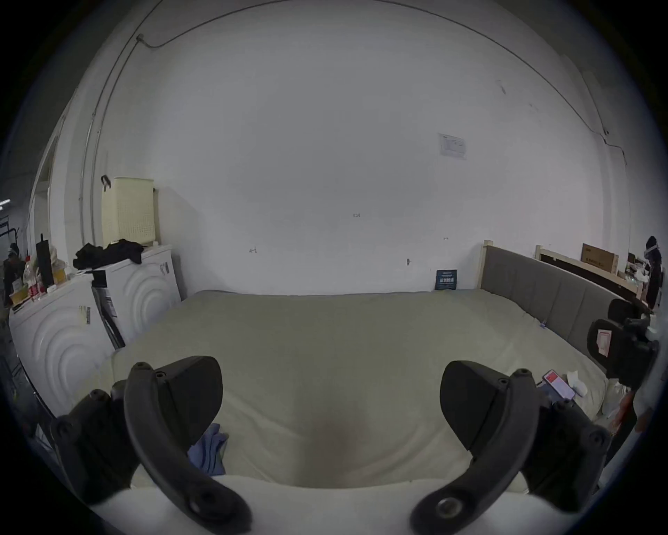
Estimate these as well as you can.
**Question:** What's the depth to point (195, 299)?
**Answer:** Approximately 100.8 cm.

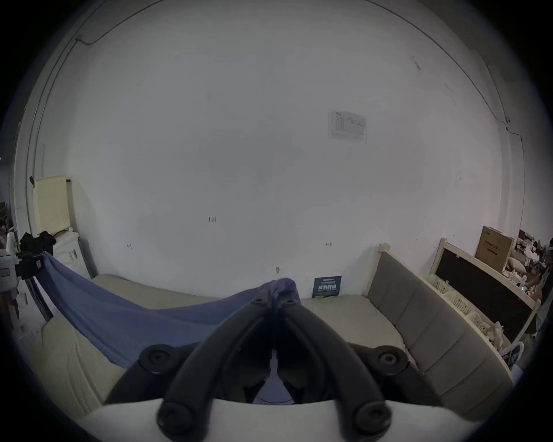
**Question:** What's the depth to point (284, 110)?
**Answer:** Approximately 66.1 cm.

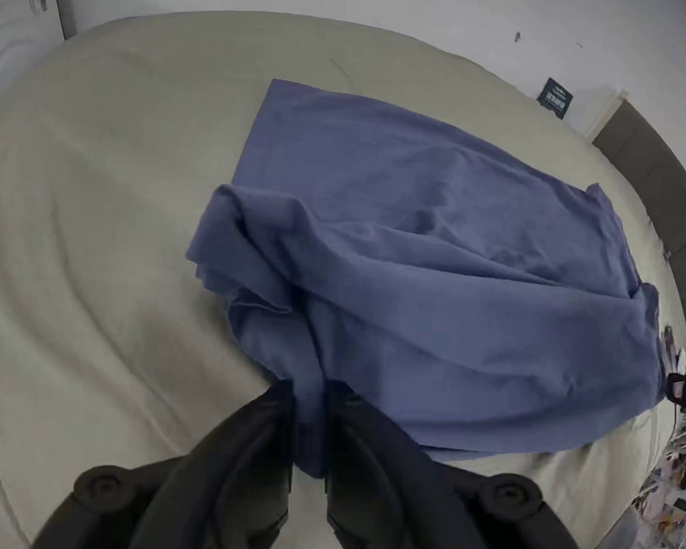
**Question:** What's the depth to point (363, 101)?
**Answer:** Approximately 22.8 cm.

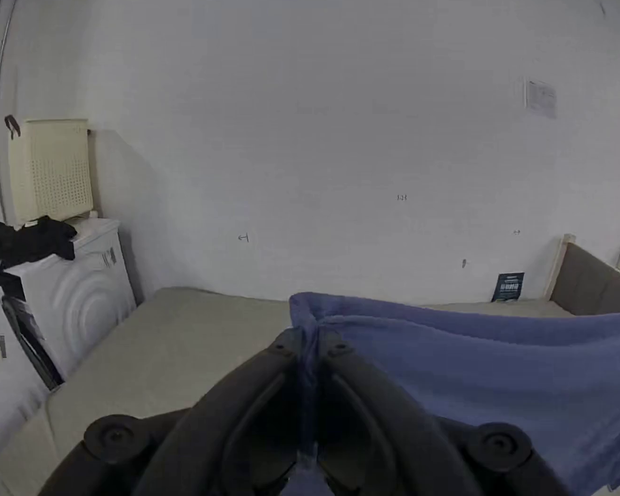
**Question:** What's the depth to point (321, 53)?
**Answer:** Approximately 80.7 cm.

